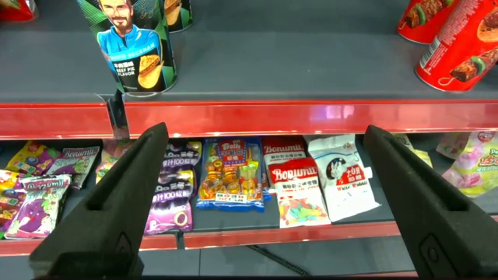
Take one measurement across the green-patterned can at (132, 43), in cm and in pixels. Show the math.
Real size ~ 6.1 cm
Edge pixels: (102, 50), (168, 37)
Size in pixels = sqrt((168 - 102)**2 + (50 - 37)**2) = 67 px
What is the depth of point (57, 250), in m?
0.066
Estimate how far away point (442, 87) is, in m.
0.297
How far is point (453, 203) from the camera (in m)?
0.079
